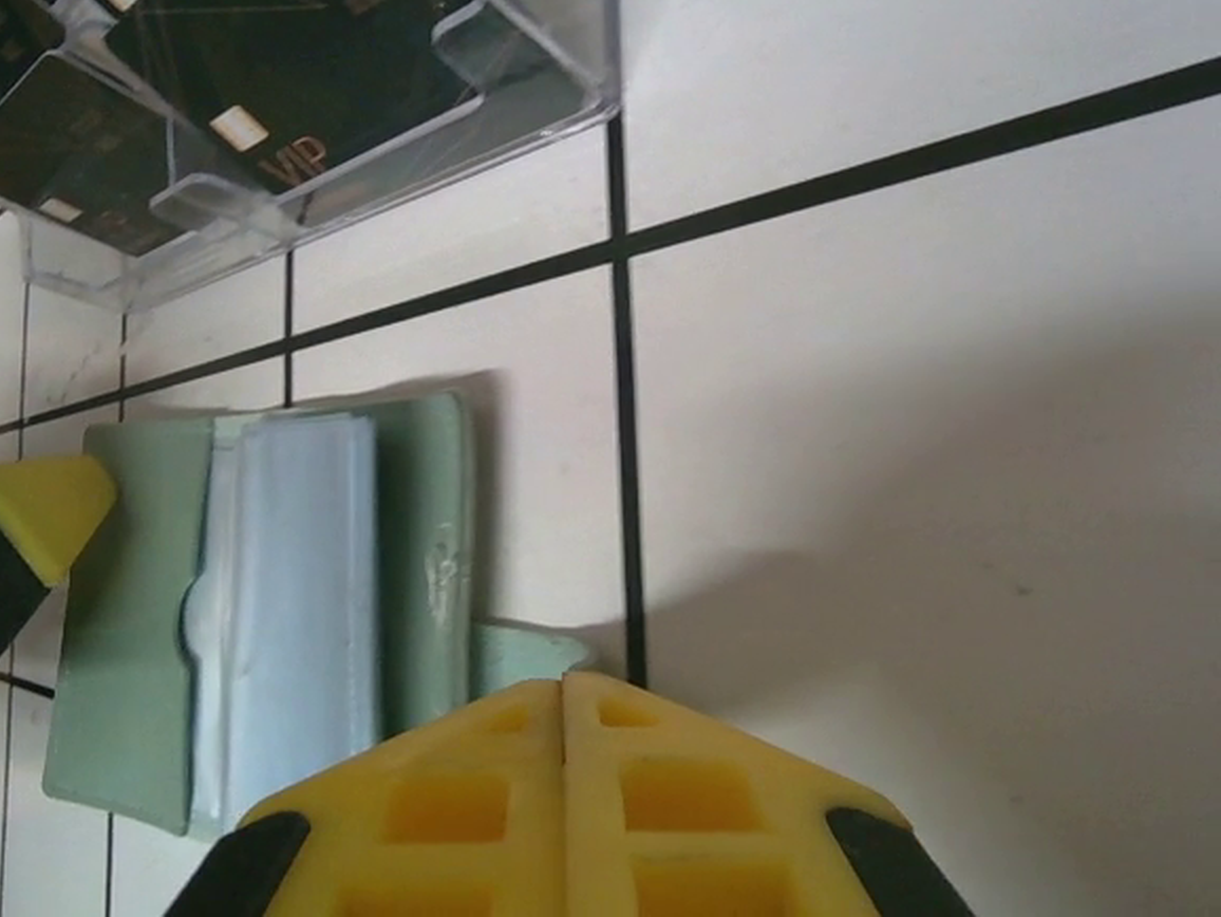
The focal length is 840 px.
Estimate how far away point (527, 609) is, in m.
0.14
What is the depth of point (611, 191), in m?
0.14
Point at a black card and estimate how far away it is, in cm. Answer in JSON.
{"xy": [284, 34], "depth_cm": 14.5}
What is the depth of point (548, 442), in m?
0.14
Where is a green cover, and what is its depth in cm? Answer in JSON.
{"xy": [119, 738], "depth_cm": 21.7}
